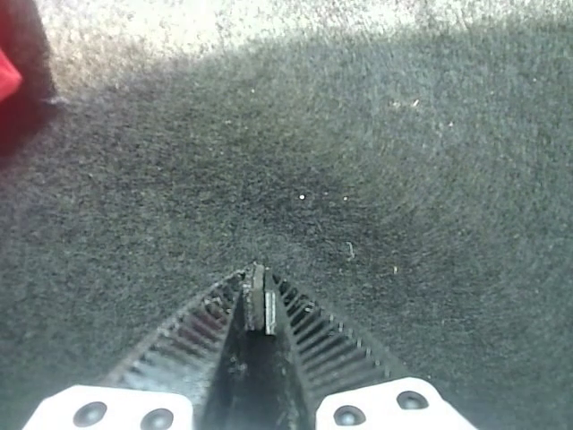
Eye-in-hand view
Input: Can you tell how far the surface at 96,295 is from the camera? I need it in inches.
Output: 4.8in.
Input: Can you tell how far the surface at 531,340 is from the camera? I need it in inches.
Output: 5.0in.
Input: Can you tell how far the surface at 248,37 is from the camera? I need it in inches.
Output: 4.5in.
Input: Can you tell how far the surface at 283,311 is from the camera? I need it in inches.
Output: 4.1in.
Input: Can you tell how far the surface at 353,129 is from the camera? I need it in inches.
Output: 4.7in.
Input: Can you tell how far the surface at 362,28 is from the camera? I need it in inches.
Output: 4.6in.
